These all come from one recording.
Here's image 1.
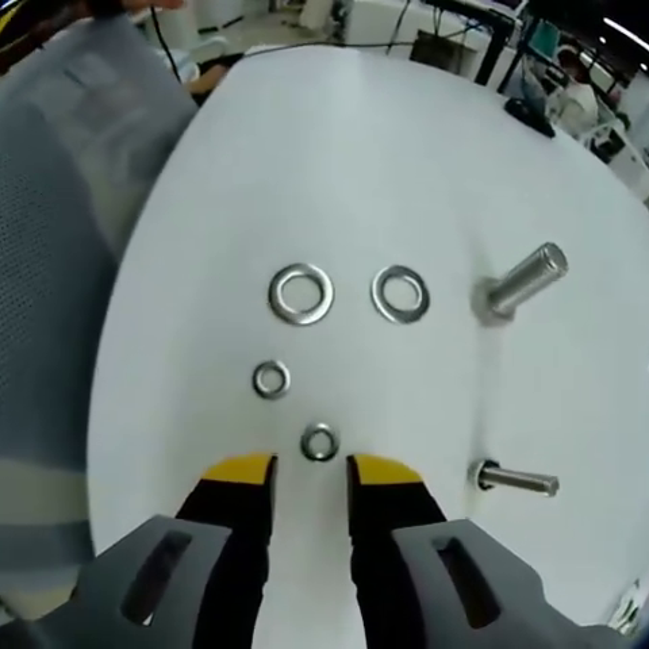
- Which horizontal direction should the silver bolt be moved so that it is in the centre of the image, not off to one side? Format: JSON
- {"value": "left"}
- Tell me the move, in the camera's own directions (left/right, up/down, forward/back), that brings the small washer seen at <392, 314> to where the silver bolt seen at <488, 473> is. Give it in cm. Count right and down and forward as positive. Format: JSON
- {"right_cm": 5.0, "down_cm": 8.6, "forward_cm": -3.6}
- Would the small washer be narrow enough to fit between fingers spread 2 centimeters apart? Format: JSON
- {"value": false}
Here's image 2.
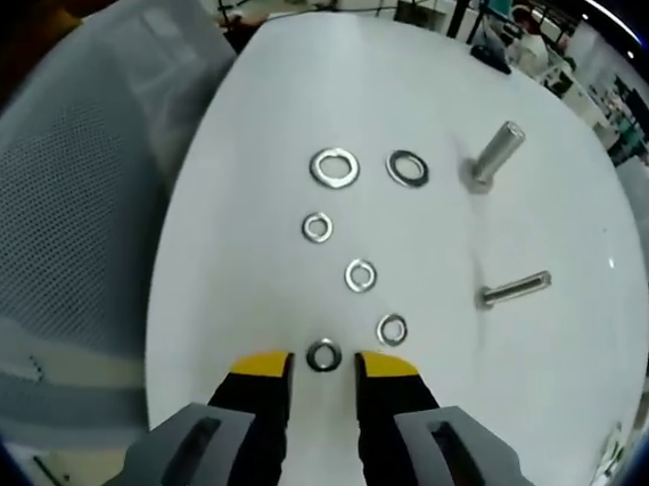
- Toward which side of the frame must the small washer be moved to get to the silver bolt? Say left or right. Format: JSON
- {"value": "right"}
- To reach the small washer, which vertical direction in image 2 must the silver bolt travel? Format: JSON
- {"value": "up"}
